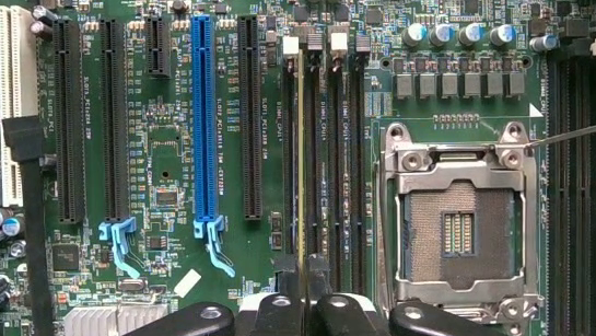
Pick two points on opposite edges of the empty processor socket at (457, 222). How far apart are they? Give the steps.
True size ≈ 6.8 cm
Opposite edges: (395, 225), (536, 220)
Size in the image = √((536 − 395)² + (225 − 220)²) = 141 px
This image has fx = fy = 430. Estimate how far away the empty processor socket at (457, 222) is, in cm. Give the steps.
Distance = focal length × true size / size in the image = 430 × 6.8 / 141 = 20.7 cm
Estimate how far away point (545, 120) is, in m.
0.202
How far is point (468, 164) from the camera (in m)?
0.197
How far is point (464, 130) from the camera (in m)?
0.201
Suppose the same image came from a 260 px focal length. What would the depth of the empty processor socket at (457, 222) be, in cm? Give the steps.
Distance = focal length × true size / size in the image = 260 × 6.8 / 141 = 12.5 cm
